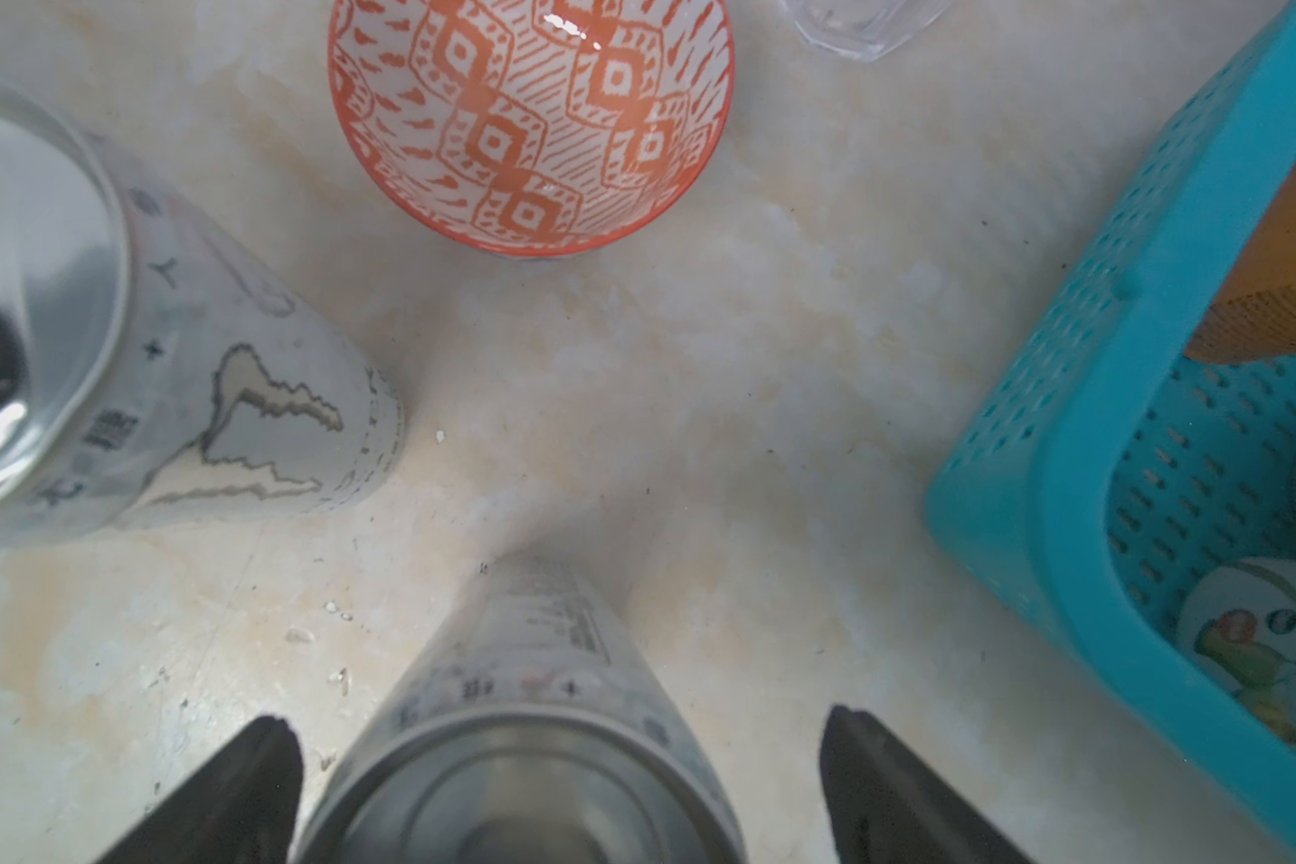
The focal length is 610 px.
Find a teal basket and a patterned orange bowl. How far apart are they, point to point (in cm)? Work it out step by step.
Teal basket: at (1102, 540), depth ≈ 11.1 cm
Patterned orange bowl: at (530, 32), depth ≈ 20.9 cm
Gap across the image ≈ 17.7 cm
Depth gap = 20.9 − 11.1 = 9.8 cm
Distance = √(gap across the image² + depth gap²) = √(17.7² + 9.8²) = 20.2 cm
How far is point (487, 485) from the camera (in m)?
0.209
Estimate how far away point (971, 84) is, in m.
0.238
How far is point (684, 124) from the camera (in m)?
0.195
